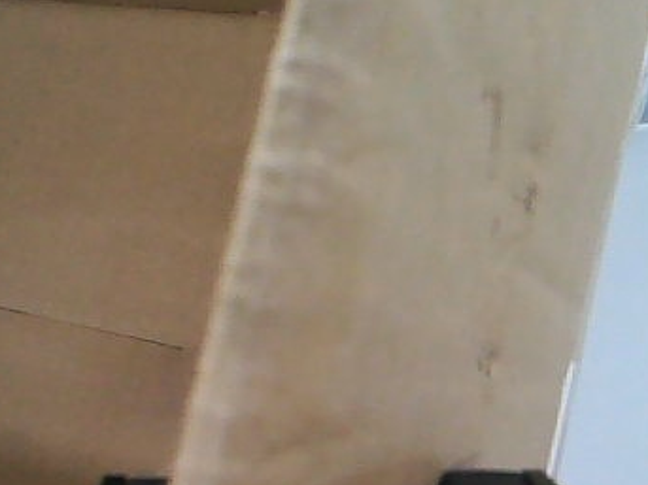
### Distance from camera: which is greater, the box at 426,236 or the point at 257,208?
The box at 426,236.

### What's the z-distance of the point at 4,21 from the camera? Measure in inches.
Looks like 15.5in.

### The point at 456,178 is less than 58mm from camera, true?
Nope

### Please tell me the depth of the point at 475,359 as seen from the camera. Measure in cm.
12.2cm, roughly.

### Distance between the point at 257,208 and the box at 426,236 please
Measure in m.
About 0.031m apart.

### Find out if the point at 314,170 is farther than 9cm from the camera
Nope

